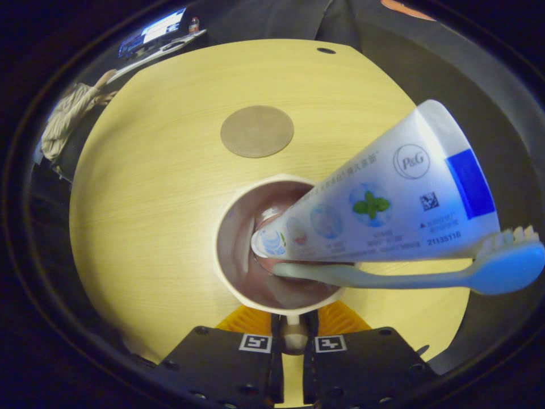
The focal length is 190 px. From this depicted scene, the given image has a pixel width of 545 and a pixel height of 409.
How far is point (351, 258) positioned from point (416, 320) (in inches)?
9.85

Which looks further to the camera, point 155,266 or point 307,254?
point 155,266

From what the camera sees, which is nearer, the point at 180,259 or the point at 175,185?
the point at 180,259

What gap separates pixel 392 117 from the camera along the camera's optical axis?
0.762 feet

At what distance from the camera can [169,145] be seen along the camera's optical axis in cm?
21.5

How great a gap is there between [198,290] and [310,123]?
271 mm

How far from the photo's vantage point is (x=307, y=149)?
210 mm

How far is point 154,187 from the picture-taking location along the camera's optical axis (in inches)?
7.88

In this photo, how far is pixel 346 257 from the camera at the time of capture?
6.5 centimetres

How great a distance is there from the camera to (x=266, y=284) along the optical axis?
0.416ft

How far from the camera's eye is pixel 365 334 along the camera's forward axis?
56mm

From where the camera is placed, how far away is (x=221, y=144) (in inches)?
8.36

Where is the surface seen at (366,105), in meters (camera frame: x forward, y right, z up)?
(0.236, 0.152, 0.196)

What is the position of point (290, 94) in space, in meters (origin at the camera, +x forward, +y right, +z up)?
(0.238, 0.022, 0.198)

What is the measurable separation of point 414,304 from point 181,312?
0.302m

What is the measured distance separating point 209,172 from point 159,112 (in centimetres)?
19.5

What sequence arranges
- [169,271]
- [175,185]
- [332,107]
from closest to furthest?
[169,271] → [175,185] → [332,107]
